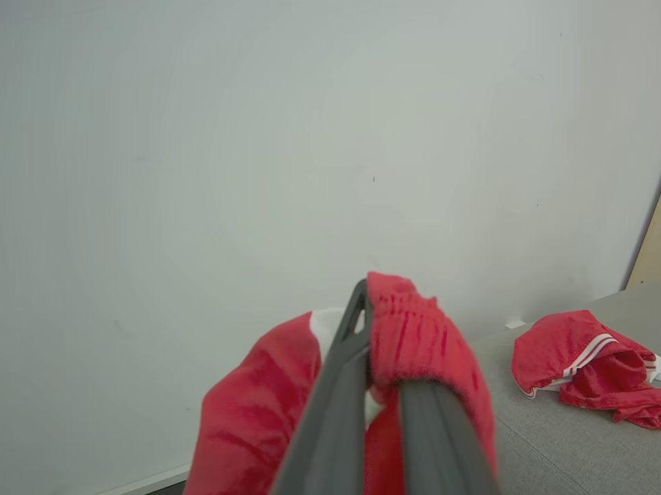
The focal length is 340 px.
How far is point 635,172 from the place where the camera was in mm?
1079

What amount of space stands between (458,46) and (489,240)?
0.453 metres

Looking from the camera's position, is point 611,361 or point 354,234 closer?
point 611,361

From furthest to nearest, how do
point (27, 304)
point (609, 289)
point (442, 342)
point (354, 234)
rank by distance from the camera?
point (609, 289), point (354, 234), point (27, 304), point (442, 342)

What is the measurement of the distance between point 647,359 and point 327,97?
624mm

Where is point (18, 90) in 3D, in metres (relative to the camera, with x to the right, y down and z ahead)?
(-0.339, -0.172, 0.395)

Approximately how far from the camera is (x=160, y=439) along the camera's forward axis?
0.590 m

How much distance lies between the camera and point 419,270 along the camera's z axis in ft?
2.459

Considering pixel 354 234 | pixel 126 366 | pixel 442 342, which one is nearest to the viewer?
pixel 442 342

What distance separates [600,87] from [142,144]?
1.094 m

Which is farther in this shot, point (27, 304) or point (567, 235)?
point (567, 235)

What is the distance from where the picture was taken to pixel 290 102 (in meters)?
0.524

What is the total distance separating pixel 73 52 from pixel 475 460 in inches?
21.09

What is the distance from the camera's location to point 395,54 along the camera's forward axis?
56.9cm

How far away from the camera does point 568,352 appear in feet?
1.391

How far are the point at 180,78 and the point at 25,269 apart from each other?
1.007ft

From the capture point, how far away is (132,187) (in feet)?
1.543

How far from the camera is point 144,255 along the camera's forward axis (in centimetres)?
49.9

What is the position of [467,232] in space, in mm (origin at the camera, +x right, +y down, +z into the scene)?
(330, -38, 780)

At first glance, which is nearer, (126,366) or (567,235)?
(126,366)

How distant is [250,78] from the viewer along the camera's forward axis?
491 millimetres

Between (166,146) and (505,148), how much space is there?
2.258 ft

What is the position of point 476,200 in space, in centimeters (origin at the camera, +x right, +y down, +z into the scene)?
(34.5, -11.2, 76.2)
